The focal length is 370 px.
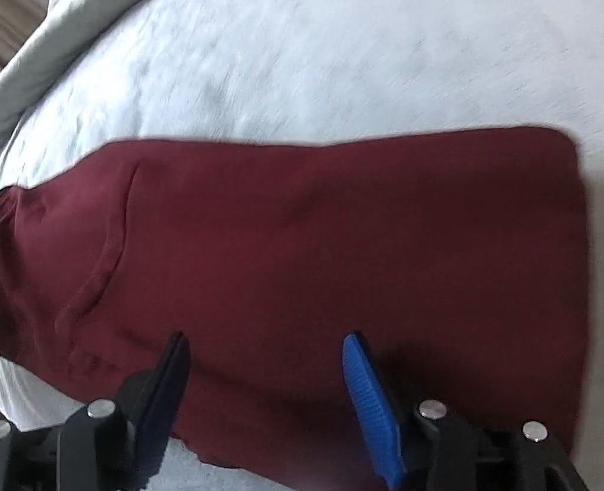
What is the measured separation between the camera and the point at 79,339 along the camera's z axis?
0.192m

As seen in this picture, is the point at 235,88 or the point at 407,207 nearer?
the point at 407,207

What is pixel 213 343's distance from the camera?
15.9cm

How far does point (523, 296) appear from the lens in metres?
0.119

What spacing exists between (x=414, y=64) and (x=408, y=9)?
3.19 inches

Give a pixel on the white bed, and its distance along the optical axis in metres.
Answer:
(383, 41), 0.248 metres

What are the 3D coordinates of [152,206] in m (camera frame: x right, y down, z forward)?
(-0.088, -0.023, 0.202)

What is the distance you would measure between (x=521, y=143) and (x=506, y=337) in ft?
0.267

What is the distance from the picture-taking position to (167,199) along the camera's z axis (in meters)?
0.199

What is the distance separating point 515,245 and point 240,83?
26.3 cm

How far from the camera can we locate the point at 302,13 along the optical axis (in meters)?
0.319

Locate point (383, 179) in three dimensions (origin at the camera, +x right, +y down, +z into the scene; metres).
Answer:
(0.035, -0.028, 0.152)

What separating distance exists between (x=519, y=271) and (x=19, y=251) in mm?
375

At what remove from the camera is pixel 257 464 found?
13.6 centimetres

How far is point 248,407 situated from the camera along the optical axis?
14.4cm

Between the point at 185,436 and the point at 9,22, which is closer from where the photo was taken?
the point at 185,436

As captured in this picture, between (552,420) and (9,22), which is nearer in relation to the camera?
(552,420)

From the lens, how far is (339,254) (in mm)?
151
